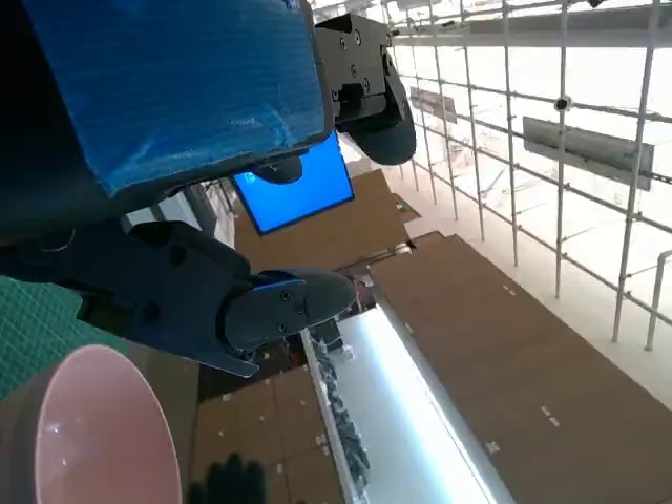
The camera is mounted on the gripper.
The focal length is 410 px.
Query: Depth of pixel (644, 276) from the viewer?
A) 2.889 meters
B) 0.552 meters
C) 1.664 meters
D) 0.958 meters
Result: A
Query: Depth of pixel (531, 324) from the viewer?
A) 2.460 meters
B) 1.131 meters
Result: A
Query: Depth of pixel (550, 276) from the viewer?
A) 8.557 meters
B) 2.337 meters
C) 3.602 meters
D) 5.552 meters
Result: C
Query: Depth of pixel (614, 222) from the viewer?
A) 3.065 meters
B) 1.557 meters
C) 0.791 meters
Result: A
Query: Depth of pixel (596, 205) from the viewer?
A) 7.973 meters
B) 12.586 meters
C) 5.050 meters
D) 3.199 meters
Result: D
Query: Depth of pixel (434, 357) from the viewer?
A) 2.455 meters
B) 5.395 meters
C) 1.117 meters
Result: A
